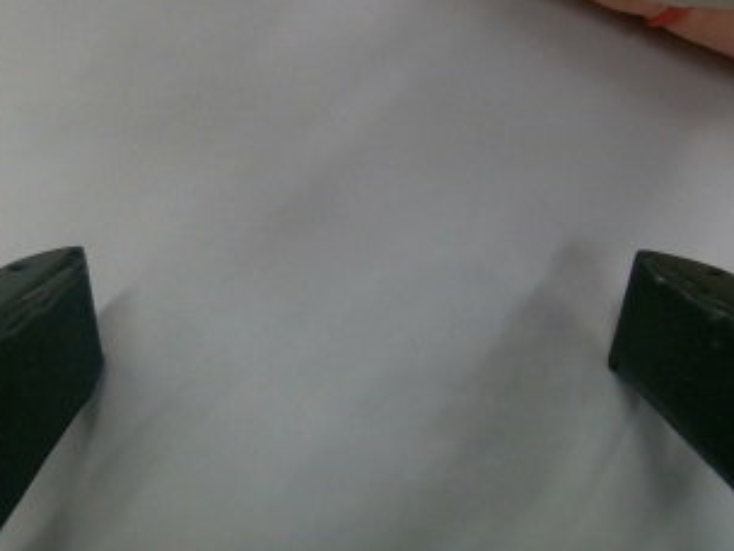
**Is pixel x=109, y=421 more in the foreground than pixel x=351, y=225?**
yes

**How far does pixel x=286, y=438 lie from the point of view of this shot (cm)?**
approximately 9.2 centimeters

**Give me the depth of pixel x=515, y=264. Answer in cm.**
approximately 11.1 centimeters

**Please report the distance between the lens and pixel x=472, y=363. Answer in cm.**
approximately 10.1 centimeters

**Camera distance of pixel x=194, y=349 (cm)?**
approximately 9.6 centimeters

